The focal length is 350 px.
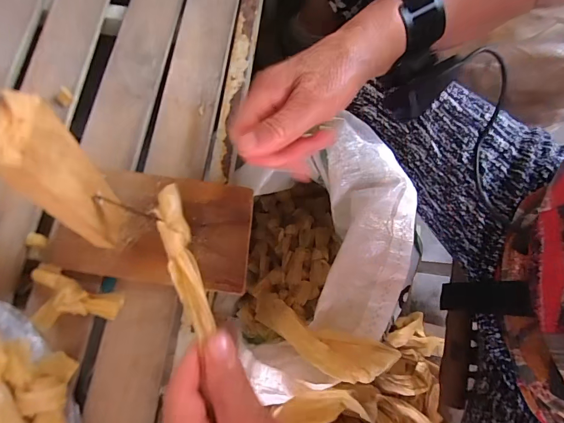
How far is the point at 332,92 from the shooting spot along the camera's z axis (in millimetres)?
227

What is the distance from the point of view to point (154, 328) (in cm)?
31.8

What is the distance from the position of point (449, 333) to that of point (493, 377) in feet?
0.28

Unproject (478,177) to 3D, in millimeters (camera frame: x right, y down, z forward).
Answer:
(219, -38, 394)

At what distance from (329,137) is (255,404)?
186 millimetres

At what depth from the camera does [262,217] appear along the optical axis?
1.704 feet

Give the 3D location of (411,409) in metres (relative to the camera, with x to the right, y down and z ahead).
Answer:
(0.201, 0.308, 0.550)

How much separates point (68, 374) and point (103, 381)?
2.9 centimetres

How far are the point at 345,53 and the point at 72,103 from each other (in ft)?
0.99

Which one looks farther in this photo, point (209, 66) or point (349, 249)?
point (209, 66)

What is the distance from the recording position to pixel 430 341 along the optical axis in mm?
612

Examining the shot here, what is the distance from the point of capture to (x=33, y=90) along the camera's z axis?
1.234 ft

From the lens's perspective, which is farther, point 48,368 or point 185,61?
point 185,61

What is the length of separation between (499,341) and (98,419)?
377mm

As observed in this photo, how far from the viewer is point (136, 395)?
30.6 cm

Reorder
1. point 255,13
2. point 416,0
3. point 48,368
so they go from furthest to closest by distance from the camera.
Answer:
point 255,13
point 48,368
point 416,0

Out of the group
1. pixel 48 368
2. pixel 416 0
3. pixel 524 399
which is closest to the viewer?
pixel 416 0

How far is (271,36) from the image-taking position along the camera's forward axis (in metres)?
0.73

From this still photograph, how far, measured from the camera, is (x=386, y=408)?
0.53 metres

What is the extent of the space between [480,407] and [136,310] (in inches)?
13.92

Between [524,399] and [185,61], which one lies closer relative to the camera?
[524,399]

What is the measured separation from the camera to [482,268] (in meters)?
0.39

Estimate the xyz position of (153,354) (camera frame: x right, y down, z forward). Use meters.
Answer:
(-0.115, 0.127, 0.315)
